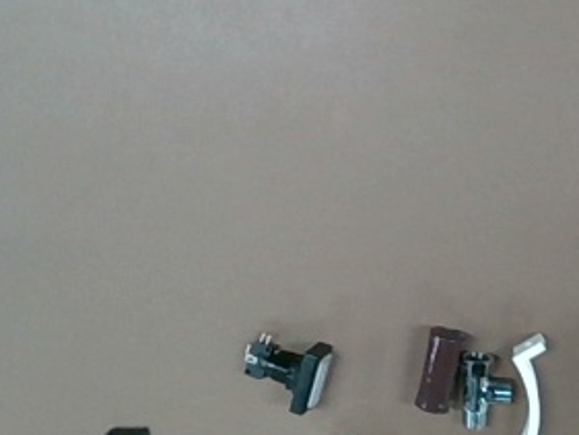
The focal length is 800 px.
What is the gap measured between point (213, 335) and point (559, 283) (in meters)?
0.28

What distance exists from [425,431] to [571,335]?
0.465ft

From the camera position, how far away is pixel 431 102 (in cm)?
60.2

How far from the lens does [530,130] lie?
58.9 cm

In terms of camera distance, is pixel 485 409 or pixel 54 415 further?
pixel 54 415

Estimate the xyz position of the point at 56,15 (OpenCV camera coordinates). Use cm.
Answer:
(-17.8, -15.8, 65.6)

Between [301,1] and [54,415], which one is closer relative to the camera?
[301,1]

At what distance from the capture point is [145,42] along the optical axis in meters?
0.64

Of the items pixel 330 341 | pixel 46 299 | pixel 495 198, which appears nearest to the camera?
pixel 495 198

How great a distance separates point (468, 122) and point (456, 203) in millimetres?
63

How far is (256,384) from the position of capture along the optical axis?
0.67 metres

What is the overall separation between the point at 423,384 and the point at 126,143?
0.983 feet

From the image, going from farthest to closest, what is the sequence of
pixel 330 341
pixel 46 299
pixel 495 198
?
pixel 46 299
pixel 330 341
pixel 495 198

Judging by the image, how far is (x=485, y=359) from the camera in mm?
612

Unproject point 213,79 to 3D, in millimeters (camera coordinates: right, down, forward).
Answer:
(-57, -108, 637)

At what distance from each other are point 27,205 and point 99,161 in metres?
0.07

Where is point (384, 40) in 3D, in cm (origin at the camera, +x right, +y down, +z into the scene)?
(7.3, -13.5, 60.3)

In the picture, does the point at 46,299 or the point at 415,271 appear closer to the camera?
the point at 415,271

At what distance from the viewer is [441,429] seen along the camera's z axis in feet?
2.10

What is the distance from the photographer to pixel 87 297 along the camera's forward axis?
68.8 centimetres

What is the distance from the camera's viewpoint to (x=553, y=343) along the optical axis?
610 millimetres

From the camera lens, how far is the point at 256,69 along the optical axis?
0.63 meters

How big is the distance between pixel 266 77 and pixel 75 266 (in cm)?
22.0
